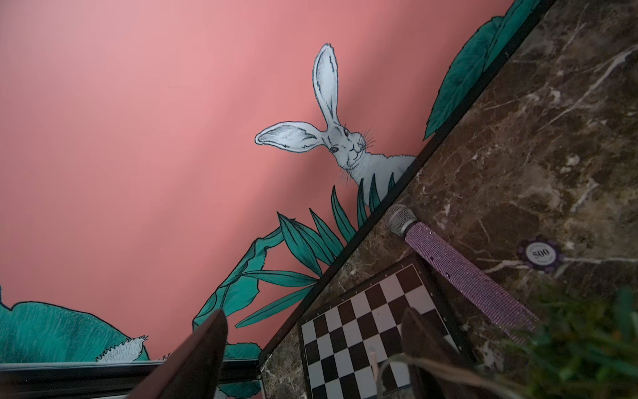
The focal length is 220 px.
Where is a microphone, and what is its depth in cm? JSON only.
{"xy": [506, 312], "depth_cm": 26.2}
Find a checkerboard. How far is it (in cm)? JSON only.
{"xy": [355, 326], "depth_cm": 38.2}
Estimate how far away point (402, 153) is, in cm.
46.8
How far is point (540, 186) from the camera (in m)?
0.31
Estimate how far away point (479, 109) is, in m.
0.41
